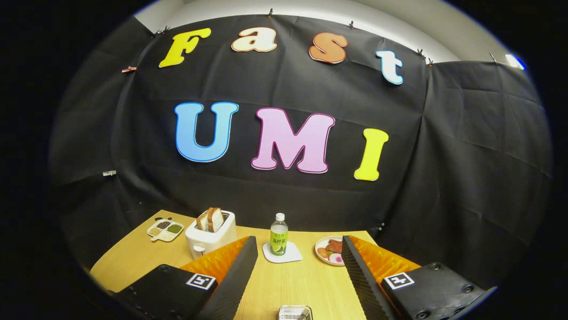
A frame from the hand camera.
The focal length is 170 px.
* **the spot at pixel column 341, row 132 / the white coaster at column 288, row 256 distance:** 63 centimetres.
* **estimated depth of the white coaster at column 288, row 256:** 57 centimetres.
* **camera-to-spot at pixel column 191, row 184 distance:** 76 centimetres.
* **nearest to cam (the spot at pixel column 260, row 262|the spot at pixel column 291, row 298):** The spot at pixel column 291, row 298.
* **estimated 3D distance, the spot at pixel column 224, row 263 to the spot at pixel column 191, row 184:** 78 centimetres.
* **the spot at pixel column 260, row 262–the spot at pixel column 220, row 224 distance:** 22 centimetres.
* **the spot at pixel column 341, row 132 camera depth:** 73 centimetres.
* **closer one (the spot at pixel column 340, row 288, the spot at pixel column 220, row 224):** The spot at pixel column 340, row 288.
